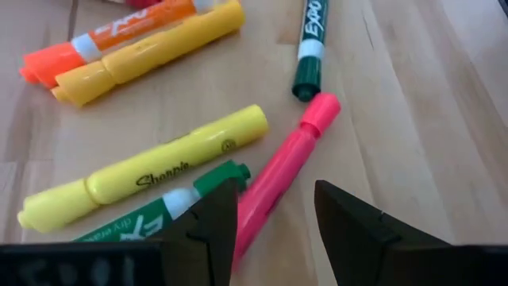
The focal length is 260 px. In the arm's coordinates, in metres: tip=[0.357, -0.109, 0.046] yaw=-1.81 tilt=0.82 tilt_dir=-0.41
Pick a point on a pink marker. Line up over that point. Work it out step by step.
Pink marker: pixel (286, 171)
Going straight down, the gripper lands at: (268, 203)
Offset right in the picture ≈ 0.011 m
Offset up in the picture ≈ 0.017 m
Picture right, in the arm's axes = (cos(yaw), sin(yaw)) = (cos(-1.81), sin(-1.81)) = (-0.237, -0.972)
Picture up, in the arm's axes = (-sin(yaw), cos(yaw)) = (0.972, -0.237)
Move = offset right × picture right + offset up × picture up = 0.011 × (-0.237, -0.972) + 0.017 × (0.972, -0.237) = (0.014, -0.015) m
New position = tip + move = (0.357, -0.109) + (0.014, -0.015) = (0.371, -0.124) m
Distance to move = √(0.014² + (-0.015)²) = 0.021 m
Lined up before moving (within 0.02 m)? 0.021 ≥ 0.02, so no
